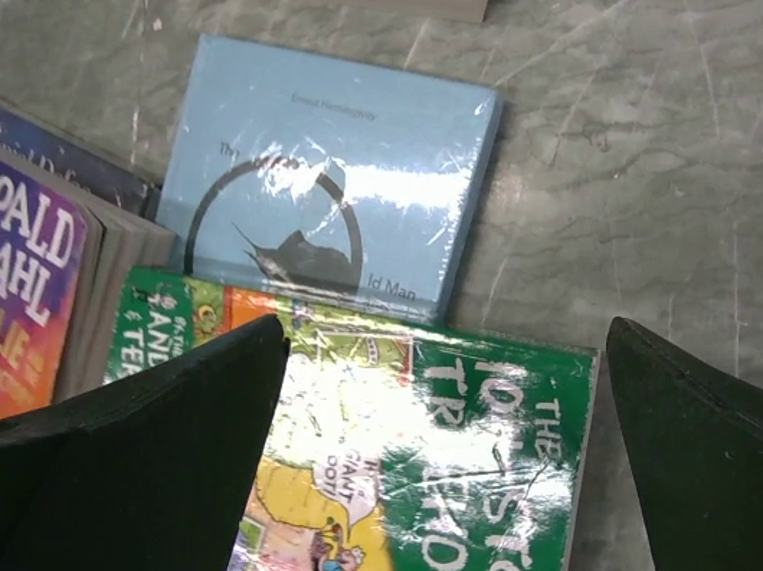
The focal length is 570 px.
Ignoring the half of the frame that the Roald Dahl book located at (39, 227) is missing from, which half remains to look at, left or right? Left.
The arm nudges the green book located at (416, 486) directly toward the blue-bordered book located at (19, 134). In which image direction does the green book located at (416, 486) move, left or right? Left.
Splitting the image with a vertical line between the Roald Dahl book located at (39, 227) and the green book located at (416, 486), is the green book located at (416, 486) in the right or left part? Right.
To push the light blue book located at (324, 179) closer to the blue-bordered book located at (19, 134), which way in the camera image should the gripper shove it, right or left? Left.
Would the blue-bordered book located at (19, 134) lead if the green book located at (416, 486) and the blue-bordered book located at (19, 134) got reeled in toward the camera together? No.
